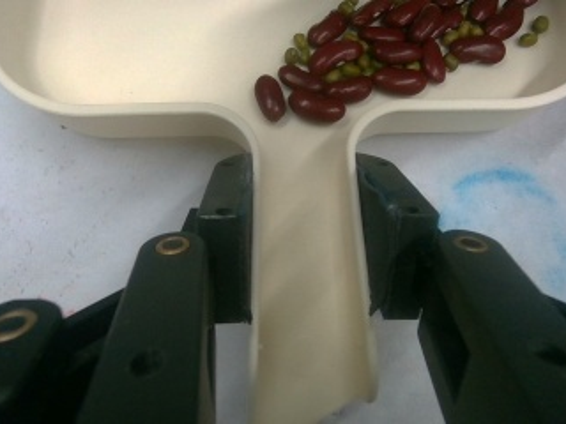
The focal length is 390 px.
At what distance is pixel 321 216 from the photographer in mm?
101

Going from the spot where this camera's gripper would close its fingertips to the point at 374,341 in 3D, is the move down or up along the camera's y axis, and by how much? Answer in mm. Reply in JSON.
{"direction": "down", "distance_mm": 34}

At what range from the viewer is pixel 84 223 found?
11.6 centimetres

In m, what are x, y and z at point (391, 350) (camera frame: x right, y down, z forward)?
(0.030, 0.039, 0.107)

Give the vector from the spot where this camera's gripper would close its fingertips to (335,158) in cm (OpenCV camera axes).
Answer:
(1.0, -1.0, -0.2)

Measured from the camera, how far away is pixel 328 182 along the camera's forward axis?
10.4 cm

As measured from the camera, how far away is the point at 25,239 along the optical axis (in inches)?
4.55

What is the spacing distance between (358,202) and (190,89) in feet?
0.198

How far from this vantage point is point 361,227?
0.290 ft

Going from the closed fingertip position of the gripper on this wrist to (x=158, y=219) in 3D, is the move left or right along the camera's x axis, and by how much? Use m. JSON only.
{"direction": "left", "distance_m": 0.042}

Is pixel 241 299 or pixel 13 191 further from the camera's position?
pixel 13 191

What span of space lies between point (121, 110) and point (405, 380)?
0.335 feet

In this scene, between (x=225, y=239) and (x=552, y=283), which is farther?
(x=552, y=283)

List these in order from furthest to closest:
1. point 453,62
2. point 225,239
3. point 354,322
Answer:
point 453,62
point 354,322
point 225,239

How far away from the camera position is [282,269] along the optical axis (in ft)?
0.319

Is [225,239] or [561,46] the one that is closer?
[225,239]

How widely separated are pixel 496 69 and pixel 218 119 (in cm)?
8.6

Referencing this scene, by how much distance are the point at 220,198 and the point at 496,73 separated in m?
0.096

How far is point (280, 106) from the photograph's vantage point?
0.347 ft

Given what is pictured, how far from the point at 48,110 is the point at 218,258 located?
0.058 m

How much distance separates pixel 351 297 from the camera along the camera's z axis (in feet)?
0.308

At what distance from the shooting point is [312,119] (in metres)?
0.107

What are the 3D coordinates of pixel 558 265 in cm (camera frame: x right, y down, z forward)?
(8.0, 1.6, 11.2)

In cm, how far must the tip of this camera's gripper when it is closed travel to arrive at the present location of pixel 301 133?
1.8

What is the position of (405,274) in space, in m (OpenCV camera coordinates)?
(0.023, 0.012, 0.072)

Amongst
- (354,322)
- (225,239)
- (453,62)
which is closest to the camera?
(225,239)
